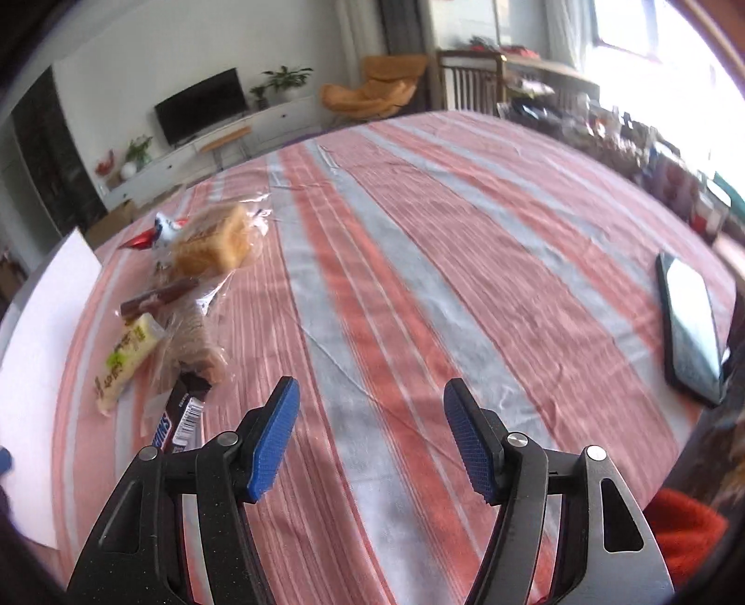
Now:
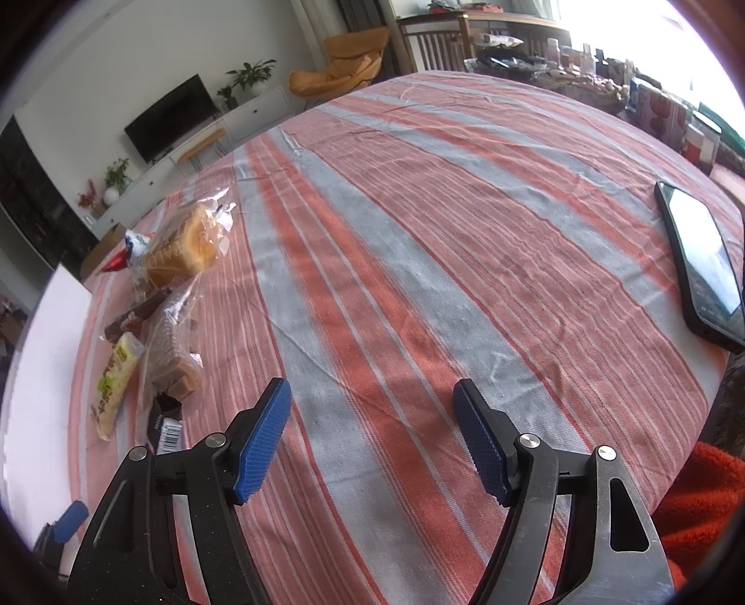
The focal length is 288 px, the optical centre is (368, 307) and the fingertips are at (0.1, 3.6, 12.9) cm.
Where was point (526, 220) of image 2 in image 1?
[540, 275]
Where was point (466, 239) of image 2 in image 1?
[488, 285]
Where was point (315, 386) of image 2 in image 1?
[344, 395]
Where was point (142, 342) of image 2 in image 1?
[162, 326]
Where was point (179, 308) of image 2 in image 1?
[209, 301]
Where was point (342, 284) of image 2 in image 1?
[375, 307]
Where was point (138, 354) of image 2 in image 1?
[157, 337]
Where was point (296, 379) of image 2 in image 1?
[326, 387]
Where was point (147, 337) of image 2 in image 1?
[169, 322]
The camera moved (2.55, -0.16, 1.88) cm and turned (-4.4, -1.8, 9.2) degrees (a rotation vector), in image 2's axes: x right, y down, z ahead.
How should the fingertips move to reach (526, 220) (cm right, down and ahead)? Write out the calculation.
In image 1: (540, 275)
Lens distortion: too large to triangulate
Depth by eye ≈ 16.3 cm
Right of the camera ≈ 10.4 cm
Down from the camera ≈ -5.7 cm
From the fingertips = (right, down, depth) − fingertips = (10.4, -5.7, 16.3) − (0.1, 3.6, 12.9) = (10.3, -9.3, 3.4) cm
Between the fingers? no
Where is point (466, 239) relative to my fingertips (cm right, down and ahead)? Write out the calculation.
In image 1: (488, 285)
Lens distortion: too large to triangulate
Depth by eye ≈ 16.7 cm
Right of the camera ≈ 6.0 cm
Down from the camera ≈ -4.2 cm
From the fingertips = (right, down, depth) − fingertips = (6.0, -4.2, 16.7) − (0.1, 3.6, 12.9) = (5.9, -7.8, 3.8) cm
Between the fingers? no
